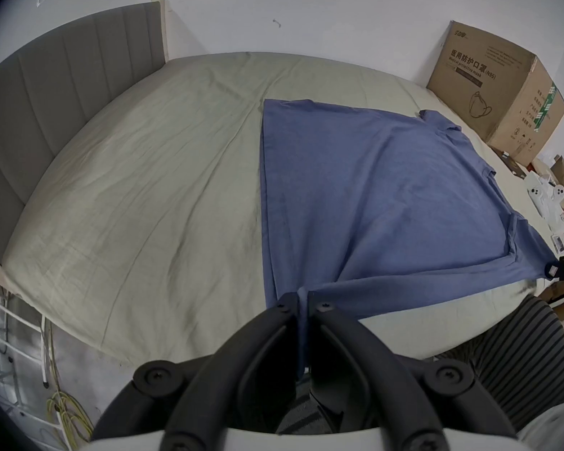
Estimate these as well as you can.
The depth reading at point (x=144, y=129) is thirty-five centimetres.
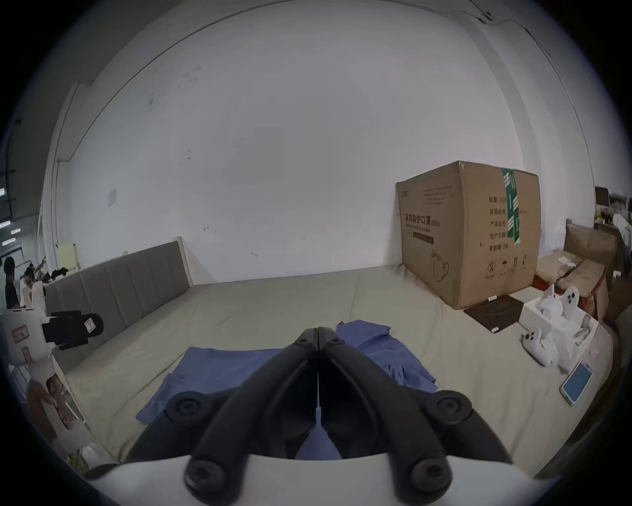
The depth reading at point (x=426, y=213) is seventy centimetres.
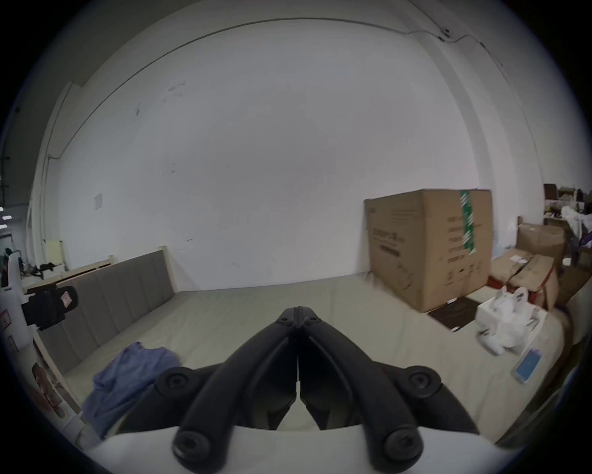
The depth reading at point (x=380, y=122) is one hundred one centimetres.
